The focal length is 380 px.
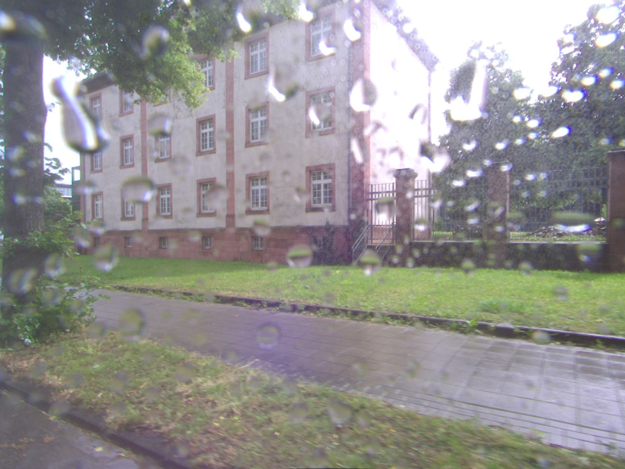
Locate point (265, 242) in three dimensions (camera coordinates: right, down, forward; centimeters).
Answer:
(-233, 40, 1917)

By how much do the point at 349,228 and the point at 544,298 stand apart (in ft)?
33.2

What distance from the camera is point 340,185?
16872 millimetres

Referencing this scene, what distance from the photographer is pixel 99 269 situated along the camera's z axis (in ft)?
46.6

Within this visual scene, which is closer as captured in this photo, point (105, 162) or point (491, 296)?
point (491, 296)

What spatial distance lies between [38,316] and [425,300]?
19.6ft

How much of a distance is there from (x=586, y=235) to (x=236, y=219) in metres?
15.7

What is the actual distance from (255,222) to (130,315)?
41.8 ft

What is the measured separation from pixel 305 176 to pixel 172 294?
10247mm

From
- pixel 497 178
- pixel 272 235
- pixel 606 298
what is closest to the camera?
pixel 606 298

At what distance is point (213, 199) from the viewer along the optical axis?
70.9 feet

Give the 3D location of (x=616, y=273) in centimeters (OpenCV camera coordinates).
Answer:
(925, 113, 1123)

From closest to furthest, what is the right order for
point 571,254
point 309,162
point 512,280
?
1. point 512,280
2. point 571,254
3. point 309,162

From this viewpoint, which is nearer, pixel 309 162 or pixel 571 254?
pixel 571 254

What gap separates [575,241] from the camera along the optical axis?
482 inches

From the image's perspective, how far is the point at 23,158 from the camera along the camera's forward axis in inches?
213

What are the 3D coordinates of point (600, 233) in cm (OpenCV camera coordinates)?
(1072, -4, 1381)

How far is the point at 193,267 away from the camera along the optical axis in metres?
14.3

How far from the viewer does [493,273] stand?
36.8 ft

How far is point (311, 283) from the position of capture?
9.44 meters

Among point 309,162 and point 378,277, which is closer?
point 378,277

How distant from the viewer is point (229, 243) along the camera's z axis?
20.6 meters

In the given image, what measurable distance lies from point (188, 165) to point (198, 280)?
1367 centimetres
